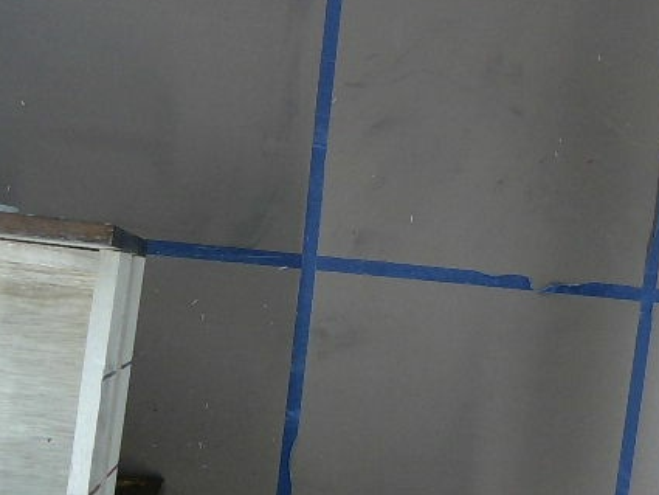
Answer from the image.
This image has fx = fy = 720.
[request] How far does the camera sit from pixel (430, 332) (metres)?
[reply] Somewhere near 0.487 m.
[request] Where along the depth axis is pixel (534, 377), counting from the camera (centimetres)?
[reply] Maybe 49.3 cm.
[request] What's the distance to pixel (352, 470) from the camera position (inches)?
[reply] I'd say 19.2 in.
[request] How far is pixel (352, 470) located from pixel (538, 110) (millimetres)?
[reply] 274 mm or so.
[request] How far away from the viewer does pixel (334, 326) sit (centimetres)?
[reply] Close to 48.3 cm.
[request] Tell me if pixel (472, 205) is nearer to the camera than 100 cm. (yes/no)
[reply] Yes
